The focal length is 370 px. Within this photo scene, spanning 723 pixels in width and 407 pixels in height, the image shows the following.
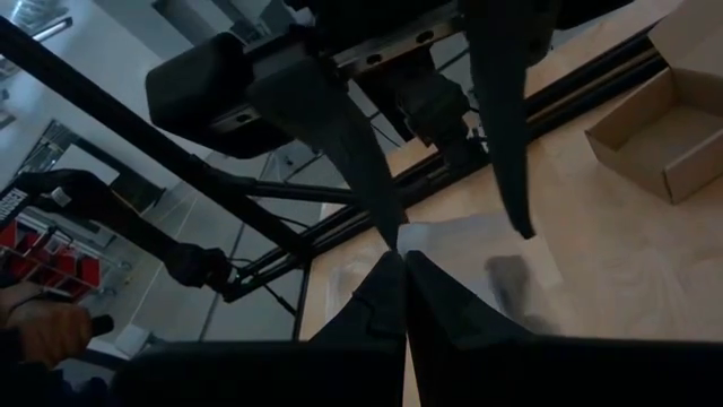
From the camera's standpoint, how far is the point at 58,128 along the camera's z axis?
14.028ft

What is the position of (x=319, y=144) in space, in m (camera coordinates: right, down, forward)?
(-0.016, -0.022, 0.133)

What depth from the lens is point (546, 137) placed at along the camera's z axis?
509 mm

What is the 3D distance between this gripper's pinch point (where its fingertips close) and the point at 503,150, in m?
0.048

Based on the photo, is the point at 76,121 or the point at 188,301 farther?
the point at 76,121

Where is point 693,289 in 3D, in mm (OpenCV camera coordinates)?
(274, 71, 302)

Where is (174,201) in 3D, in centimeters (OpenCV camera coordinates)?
(-244.8, -3.5, 471.2)

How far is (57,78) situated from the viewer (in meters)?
0.483

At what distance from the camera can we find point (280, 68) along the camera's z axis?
0.416 feet

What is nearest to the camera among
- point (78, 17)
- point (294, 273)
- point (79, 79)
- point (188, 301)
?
point (79, 79)

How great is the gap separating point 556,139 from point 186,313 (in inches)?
117.93

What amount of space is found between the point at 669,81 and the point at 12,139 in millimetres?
5696

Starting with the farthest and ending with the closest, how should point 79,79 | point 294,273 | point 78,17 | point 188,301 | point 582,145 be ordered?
point 78,17 → point 188,301 → point 294,273 → point 79,79 → point 582,145

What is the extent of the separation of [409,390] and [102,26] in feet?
16.265

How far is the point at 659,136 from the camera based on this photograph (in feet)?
1.298

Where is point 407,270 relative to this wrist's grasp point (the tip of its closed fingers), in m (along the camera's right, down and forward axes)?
(0.000, -0.003, -0.020)

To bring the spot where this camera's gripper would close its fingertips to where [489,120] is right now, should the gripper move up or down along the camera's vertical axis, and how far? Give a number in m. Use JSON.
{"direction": "up", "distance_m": 0.045}

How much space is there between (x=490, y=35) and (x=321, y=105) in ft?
0.193

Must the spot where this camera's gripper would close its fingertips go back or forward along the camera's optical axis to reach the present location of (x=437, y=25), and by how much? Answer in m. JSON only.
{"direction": "forward", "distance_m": 0.027}

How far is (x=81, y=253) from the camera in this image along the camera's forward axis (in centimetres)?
447.6

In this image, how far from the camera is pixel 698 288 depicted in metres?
0.300

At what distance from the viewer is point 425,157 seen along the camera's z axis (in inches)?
25.82

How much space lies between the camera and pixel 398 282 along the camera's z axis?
0.080 meters

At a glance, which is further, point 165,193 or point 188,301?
point 165,193

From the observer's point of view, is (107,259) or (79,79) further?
(107,259)

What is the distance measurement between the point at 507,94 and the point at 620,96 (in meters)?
0.469

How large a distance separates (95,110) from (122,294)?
4.945 m
